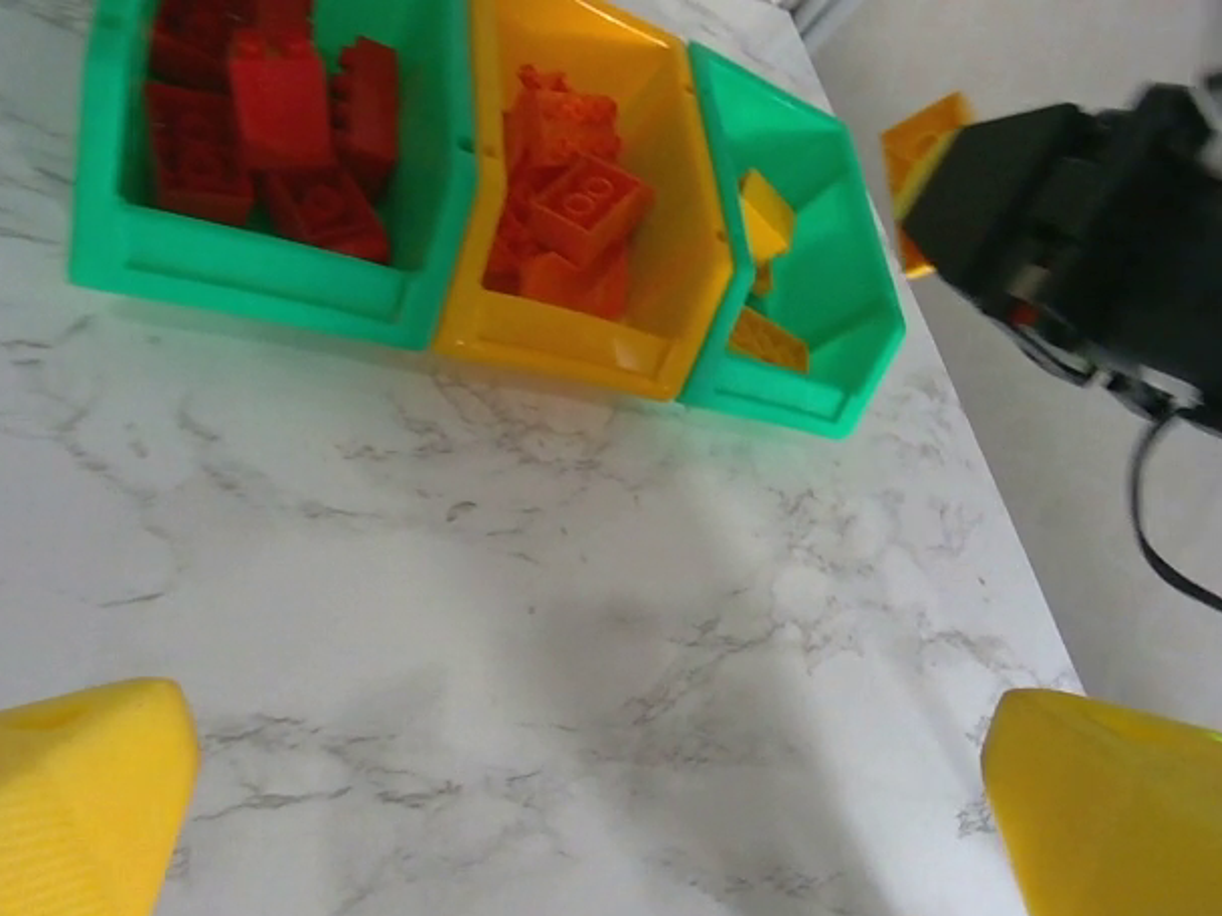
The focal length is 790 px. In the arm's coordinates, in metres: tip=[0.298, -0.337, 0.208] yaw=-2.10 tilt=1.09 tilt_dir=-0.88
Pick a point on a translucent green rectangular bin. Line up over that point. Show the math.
Translucent green rectangular bin: at (832, 296)
Going straight down, the gripper lands at: (247, 808)
Offset right in the picture ≈ 0.250 m
Offset up in the picture ≈ 0.274 m
Picture right, in the arm's axes = (cos(yaw), sin(yaw)) = (cos(-2.10), sin(-2.10)) = (-0.505, -0.863)
Picture up, in the arm's axes = (-sin(yaw), cos(yaw)) = (0.863, -0.505)
Move = offset right × picture right + offset up × picture up = 0.250 × (-0.505, -0.863) + 0.274 × (0.863, -0.505) = (0.110, -0.354) m
New position = tip + move = (0.298, -0.337) + (0.110, -0.354) = (0.408, -0.691) m
Length of the move = √(0.110² + (-0.354)²) = 0.371 m
Lined up already (within 0.02 m)? 0.371 ≥ 0.02, so no
